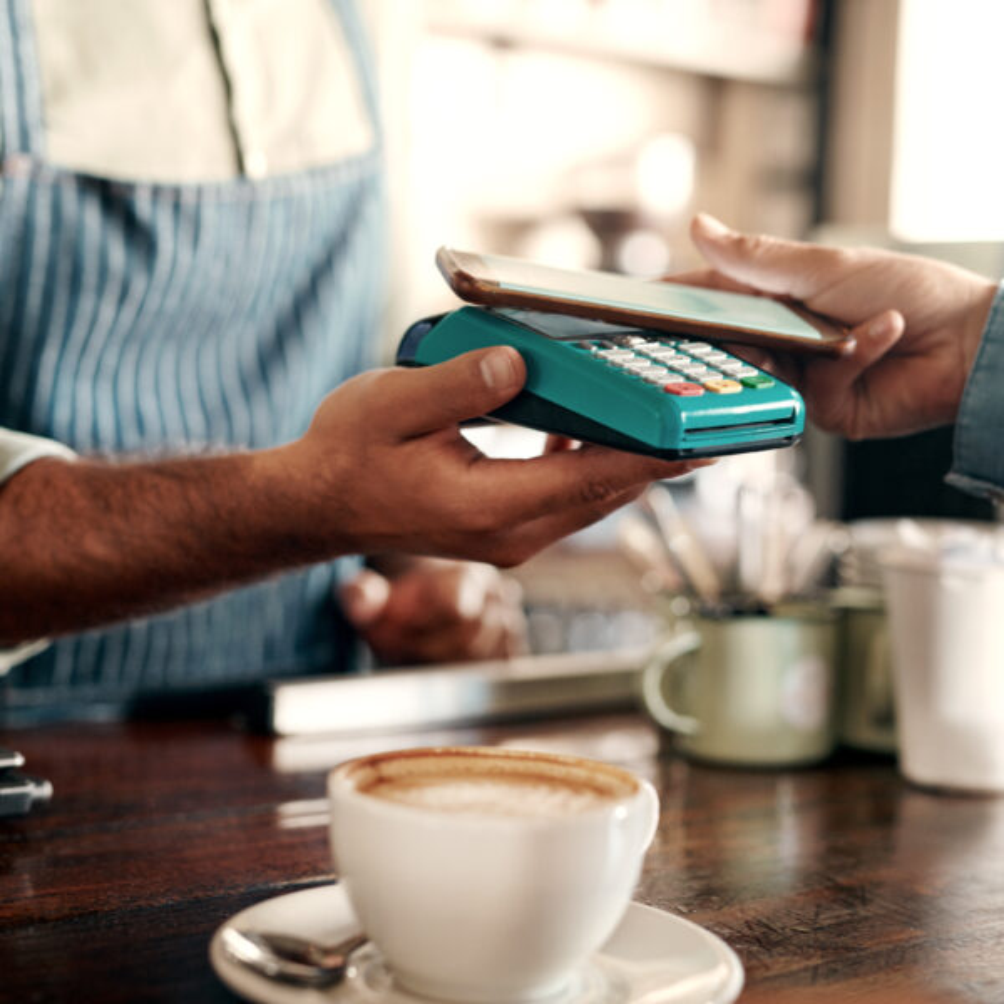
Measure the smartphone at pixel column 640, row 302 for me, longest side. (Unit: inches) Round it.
I'd say 7 inches.
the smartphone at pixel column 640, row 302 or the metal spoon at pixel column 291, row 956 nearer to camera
Pretty sure it's the metal spoon.
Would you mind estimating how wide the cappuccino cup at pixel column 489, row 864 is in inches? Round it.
4 inches
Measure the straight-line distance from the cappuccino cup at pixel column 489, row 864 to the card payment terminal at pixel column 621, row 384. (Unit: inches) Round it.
It's about 8 inches.
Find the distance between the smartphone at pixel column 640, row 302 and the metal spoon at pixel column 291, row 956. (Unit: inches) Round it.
It's about 12 inches.
